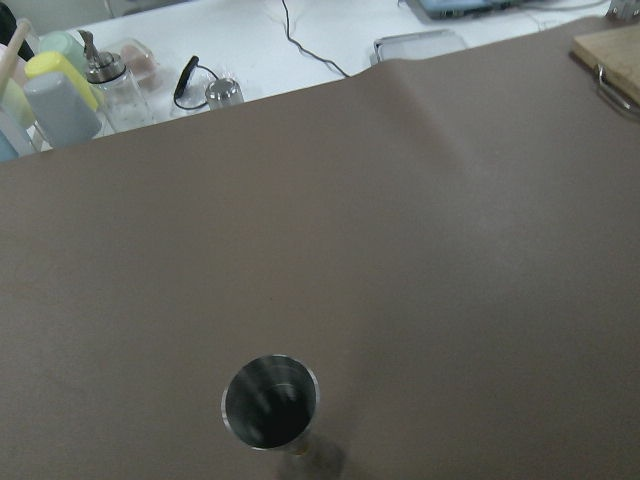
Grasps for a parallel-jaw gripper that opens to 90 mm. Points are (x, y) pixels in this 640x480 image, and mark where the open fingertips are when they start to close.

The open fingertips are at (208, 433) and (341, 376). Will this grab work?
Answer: Yes

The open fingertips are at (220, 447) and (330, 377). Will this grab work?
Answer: Yes

